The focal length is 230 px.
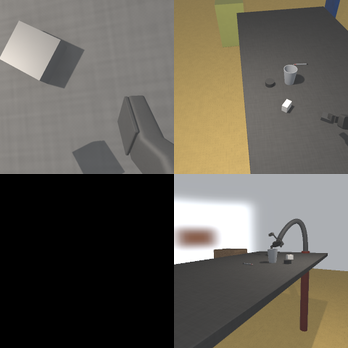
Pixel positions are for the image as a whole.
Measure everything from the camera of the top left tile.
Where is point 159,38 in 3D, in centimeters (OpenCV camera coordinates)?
(5.7, -3.8, 18.6)

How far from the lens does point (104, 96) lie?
0.19 metres

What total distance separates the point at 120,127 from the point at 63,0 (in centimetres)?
13.4

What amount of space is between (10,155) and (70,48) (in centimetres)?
10.8

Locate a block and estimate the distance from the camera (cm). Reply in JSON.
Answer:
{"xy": [33, 52], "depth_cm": 18.0}

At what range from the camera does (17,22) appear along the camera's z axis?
0.686ft

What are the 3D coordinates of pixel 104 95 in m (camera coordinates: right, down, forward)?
(0.014, 0.007, 0.188)

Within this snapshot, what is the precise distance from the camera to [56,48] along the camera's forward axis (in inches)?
7.01

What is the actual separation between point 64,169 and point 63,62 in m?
0.09

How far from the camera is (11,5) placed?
0.21 metres

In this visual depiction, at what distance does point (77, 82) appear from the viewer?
7.60 inches

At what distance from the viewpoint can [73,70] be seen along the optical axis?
0.20 metres

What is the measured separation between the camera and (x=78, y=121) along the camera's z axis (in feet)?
0.62

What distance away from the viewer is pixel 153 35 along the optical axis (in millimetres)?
188

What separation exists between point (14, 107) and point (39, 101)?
0.03 m
